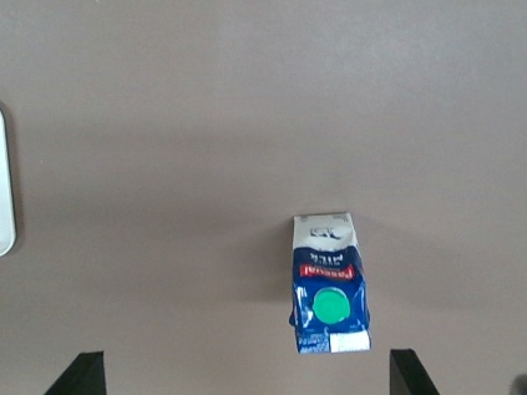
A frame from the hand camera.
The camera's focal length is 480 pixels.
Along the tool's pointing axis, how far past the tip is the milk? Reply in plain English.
The gripper's remaining advance to be level with the milk is 29.1 centimeters.
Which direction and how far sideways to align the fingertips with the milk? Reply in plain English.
To line the gripper up with the milk, it needs to move 6.1 centimeters right.
